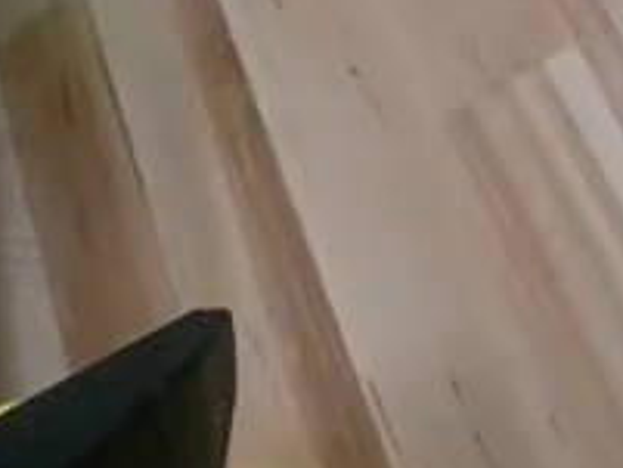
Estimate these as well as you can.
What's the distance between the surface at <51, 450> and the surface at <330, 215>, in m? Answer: 0.198 m
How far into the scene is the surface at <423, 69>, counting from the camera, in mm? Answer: 265 mm
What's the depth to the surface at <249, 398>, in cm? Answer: 27.3 cm
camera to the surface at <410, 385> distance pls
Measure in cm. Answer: 24.8 cm
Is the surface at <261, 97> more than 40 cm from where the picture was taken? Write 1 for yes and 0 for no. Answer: 0
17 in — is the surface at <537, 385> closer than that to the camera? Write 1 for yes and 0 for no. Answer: 1
